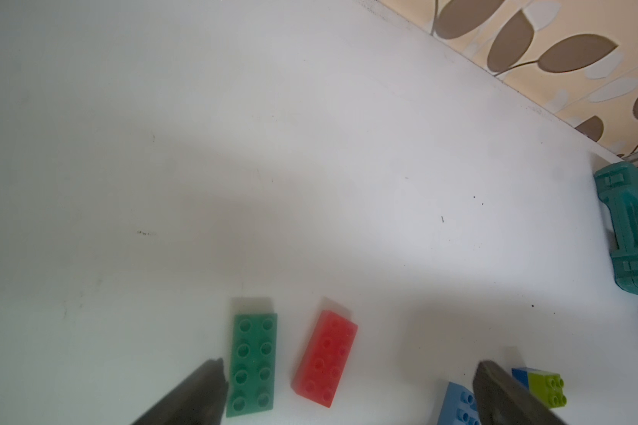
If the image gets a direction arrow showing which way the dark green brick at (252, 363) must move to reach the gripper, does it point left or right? Right.
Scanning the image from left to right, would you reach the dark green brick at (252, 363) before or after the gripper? Before.
